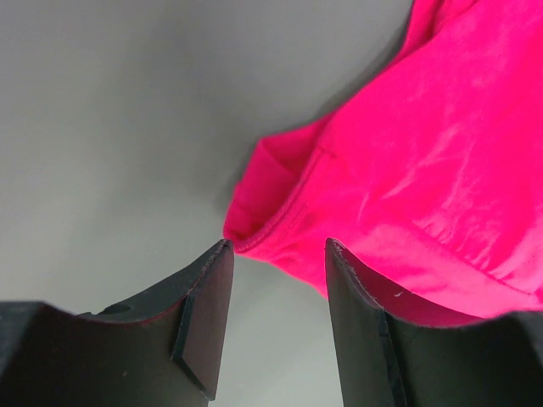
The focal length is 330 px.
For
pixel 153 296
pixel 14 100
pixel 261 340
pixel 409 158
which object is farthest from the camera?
pixel 261 340

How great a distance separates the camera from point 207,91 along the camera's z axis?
158mm

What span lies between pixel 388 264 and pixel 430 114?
92 millimetres

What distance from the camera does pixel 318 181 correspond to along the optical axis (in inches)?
6.91

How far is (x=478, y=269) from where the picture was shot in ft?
0.727

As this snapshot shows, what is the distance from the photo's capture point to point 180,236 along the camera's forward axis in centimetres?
17.7

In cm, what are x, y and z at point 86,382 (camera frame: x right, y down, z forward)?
(-2.6, 2.4, 4.4)

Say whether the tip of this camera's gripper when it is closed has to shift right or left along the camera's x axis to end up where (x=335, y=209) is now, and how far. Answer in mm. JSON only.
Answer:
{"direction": "right", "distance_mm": 32}

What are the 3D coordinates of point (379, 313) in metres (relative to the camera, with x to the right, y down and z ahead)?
(0.022, 0.023, 0.068)

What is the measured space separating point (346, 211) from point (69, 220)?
0.143m

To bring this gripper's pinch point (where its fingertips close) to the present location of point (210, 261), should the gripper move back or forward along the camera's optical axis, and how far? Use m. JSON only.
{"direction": "back", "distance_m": 0.036}

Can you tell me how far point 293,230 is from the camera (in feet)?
0.591

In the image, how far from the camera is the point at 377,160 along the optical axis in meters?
0.181

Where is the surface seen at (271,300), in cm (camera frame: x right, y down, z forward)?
(-0.2, 6.0, 20.4)

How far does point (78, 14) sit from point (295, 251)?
15.1 cm

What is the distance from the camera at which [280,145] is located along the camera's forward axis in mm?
171

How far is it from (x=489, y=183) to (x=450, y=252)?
1.98 inches

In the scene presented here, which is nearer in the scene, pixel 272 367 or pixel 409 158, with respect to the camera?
pixel 409 158

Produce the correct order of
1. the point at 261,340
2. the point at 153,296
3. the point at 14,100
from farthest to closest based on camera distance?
1. the point at 261,340
2. the point at 14,100
3. the point at 153,296

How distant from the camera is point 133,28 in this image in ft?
0.471

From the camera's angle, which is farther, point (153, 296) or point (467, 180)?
point (467, 180)

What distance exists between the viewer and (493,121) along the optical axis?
19.5 centimetres

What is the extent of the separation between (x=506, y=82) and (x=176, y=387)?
220 millimetres

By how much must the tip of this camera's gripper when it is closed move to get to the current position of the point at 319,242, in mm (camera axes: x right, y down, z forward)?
(24, 3, 39)

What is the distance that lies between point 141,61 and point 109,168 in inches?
2.04

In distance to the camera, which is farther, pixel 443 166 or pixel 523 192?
pixel 523 192

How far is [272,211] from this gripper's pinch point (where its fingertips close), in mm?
30
